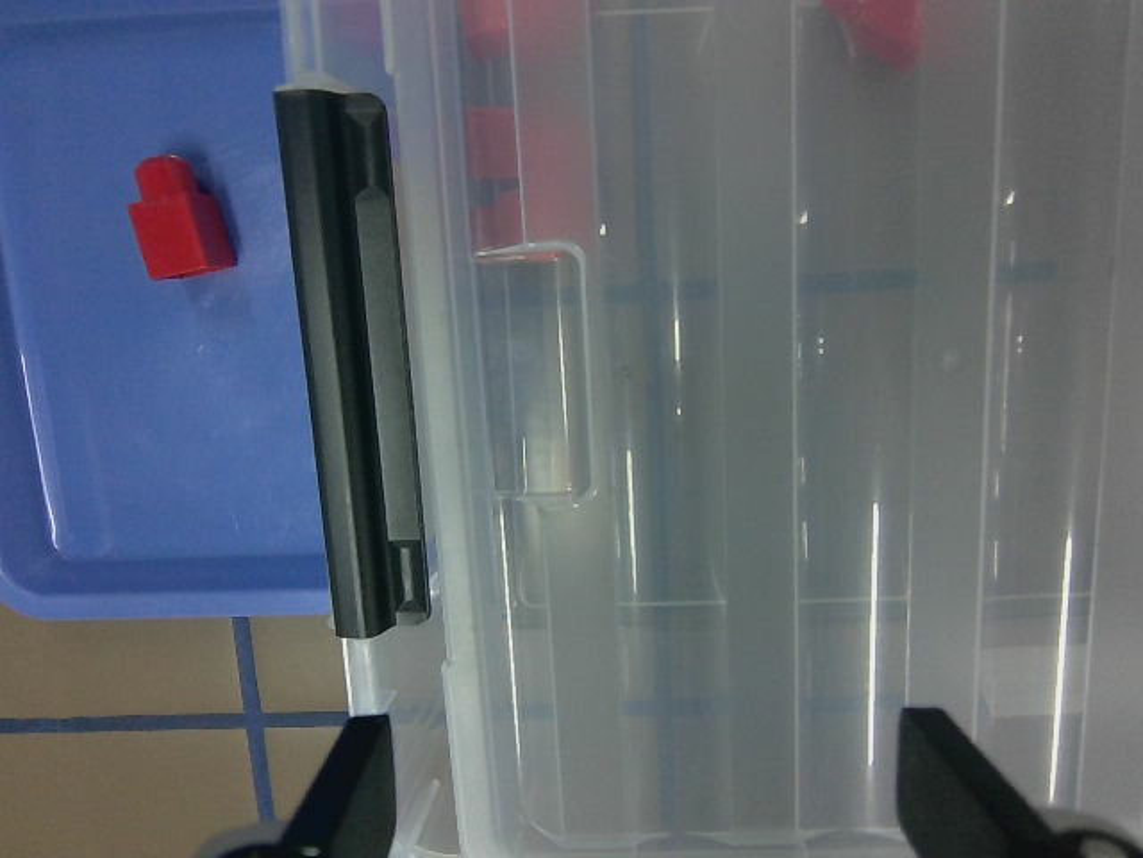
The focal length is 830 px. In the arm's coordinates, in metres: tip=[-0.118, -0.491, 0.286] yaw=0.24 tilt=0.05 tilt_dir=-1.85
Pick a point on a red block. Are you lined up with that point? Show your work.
Red block: pixel (175, 218)
Going straight down, the gripper lands at: (616, 455)
Gap right in the picture ≈ -0.214 m
Gap up in the picture ≈ 0.127 m
Picture right, in the arm's axes = (cos(yaw), sin(yaw)) = (cos(0.24), sin(0.24)) = (0.971, 0.238)
Picture up, in the arm's axes = (-sin(yaw), cos(yaw)) = (-0.238, 0.971)
Move = gap right × picture right + gap up × picture up = -0.214 × (0.971, 0.238) + 0.127 × (-0.238, 0.971) = (-0.238, 0.072) m
Goal = tip + move = (-0.118, -0.491) + (-0.238, 0.072) = (-0.356, -0.419) m
Length of the move = √((-0.238)² + 0.072²) = 0.249 m
Lined up (within 0.02 m)? 0.249 ≥ 0.02, so no
